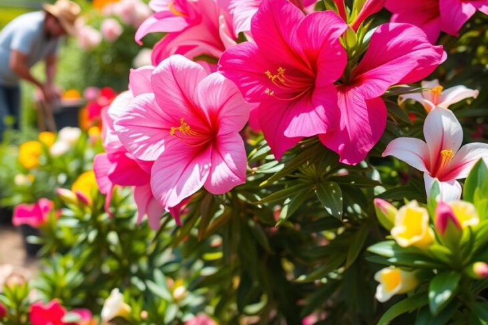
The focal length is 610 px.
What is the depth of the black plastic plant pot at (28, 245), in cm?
391.4
